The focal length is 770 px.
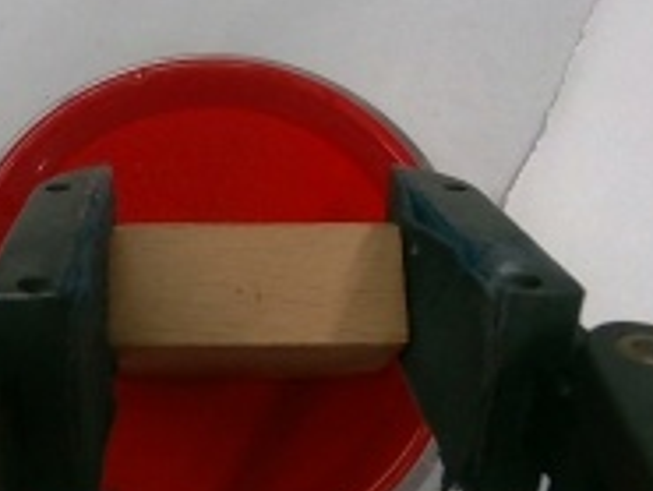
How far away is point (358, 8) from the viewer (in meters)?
0.14

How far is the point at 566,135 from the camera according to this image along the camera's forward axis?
0.452 ft

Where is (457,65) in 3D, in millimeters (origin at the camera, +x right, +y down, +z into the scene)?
(22, -31, 140)

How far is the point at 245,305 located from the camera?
0.284ft

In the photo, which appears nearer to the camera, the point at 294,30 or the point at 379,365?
the point at 379,365

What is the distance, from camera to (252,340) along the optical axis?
8.5 cm

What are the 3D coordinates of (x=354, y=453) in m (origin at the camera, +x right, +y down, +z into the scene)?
(0.004, 0.029, 0.107)

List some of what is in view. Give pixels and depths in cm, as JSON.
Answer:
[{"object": "small wooden block", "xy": [252, 298], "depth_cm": 8.7}]

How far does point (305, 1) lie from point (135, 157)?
46 millimetres

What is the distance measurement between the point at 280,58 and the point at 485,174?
40 millimetres

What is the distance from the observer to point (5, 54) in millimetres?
133

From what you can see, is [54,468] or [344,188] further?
[344,188]

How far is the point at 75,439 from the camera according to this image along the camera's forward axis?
2.73 inches

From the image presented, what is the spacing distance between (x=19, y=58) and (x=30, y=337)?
84mm

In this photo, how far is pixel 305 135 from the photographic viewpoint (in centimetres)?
12.0

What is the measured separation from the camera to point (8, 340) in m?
0.07

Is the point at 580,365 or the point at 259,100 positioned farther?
the point at 259,100

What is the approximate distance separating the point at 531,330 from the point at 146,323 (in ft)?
0.13
